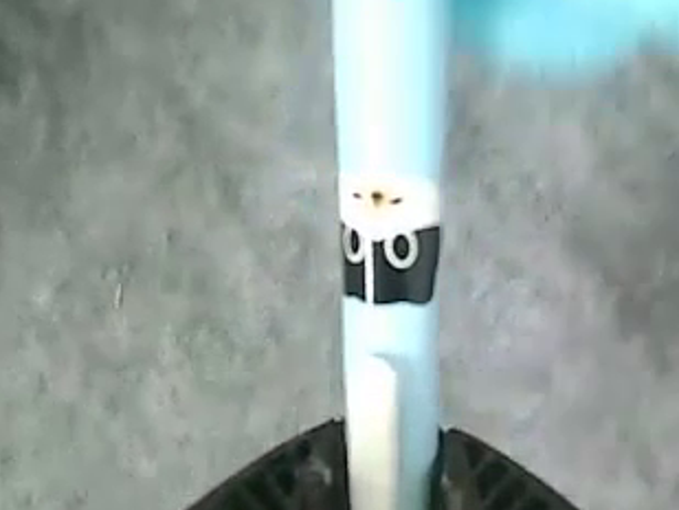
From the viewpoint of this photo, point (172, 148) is 19.6 cm away.
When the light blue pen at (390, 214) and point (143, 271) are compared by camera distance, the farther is point (143, 271).
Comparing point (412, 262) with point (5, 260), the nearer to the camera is point (412, 262).
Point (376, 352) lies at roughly 11.5 cm from the camera.
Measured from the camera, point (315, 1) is 18.4 cm away.
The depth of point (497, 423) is 21.0 cm.
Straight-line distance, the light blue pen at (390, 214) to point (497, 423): 11.2 cm.
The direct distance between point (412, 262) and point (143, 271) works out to 10.6 cm.
